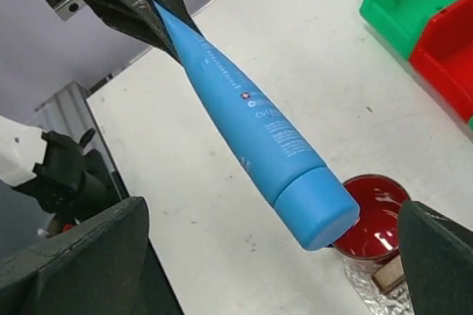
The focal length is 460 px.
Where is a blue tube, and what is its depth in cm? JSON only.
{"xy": [307, 195], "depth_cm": 17.9}
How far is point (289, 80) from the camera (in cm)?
68.0
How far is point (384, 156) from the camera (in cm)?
56.9
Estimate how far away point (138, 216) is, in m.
0.141
